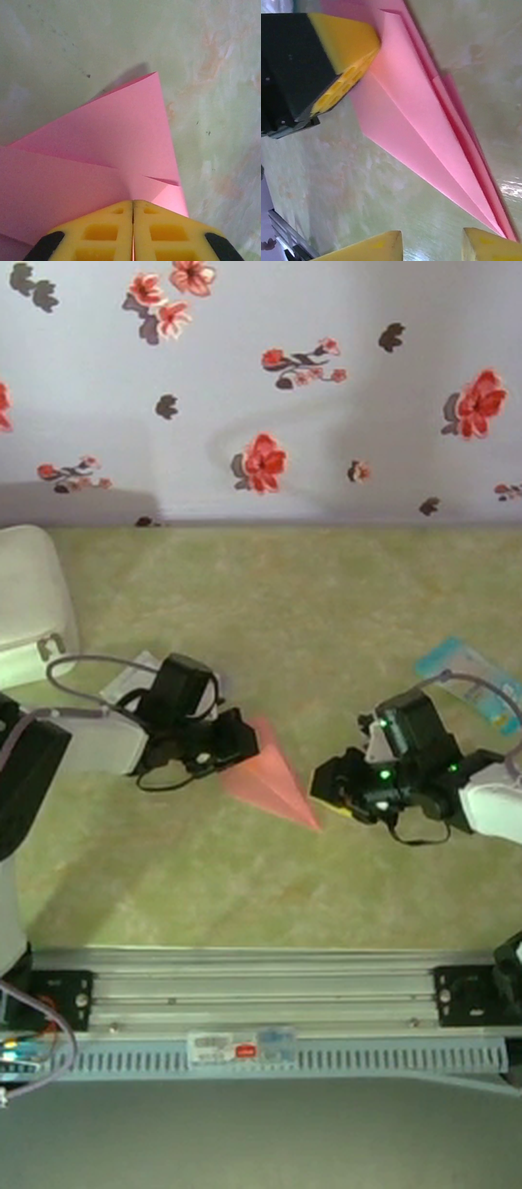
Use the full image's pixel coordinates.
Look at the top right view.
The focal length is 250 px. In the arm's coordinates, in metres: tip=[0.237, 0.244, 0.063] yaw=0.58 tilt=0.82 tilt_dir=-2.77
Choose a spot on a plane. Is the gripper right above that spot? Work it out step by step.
Plane: pixel (425, 115)
Spot straight below the gripper: (504, 194)
Error right in the picture ≈ -0.053 m
Error up in the picture ≈ 0.035 m
Picture right, in the arm's axes = (cos(yaw), sin(yaw)) = (cos(0.58), sin(0.58)) = (0.836, 0.548)
Picture up, in the arm's axes = (-sin(yaw), cos(yaw)) = (-0.548, 0.836)
Move = error right · picture right + error up · picture up = -0.053 · (0.836, 0.548) + 0.035 · (-0.548, 0.836) = (-0.063, 0.000) m
Goal = tip + move = (0.237, 0.244) + (-0.063, 0.000) = (0.174, 0.244) m
Length of the move = √((-0.063)² + 0.000²) = 0.063 m
Lined up (within 0.02 m)? 0.063 ≥ 0.02, so no
